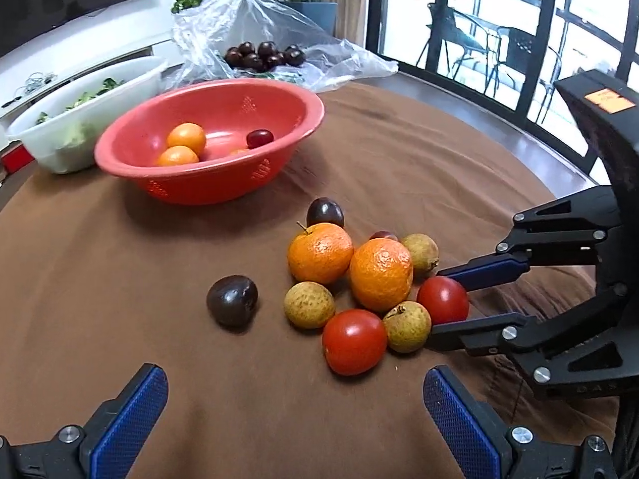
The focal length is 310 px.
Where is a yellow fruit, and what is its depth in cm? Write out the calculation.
Pixel: (308, 303)
Opposite edges: (284, 308), (334, 302)
Size in pixels = sqrt((334 - 284)^2 + (308 - 302)^2) = 50 px
Real size ≈ 2.6 cm
Depth = focal length * real size / size in pixels = 310 * 2.6 / 50 = 16.1 cm
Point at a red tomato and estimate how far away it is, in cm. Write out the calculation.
Pixel: (353, 339)
Opposite edges: (347, 310), (362, 372)
Size in pixels = sqrt((362 - 347)^2 + (372 - 310)^2) = 64 px
Real size ≈ 3.1 cm
Depth = focal length * real size / size in pixels = 310 * 3.1 / 64 = 15.0 cm
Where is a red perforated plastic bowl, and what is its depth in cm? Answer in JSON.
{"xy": [235, 107], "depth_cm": 29.5}
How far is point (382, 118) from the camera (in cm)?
34.3
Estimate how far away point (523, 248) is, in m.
0.143
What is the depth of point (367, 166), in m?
0.271
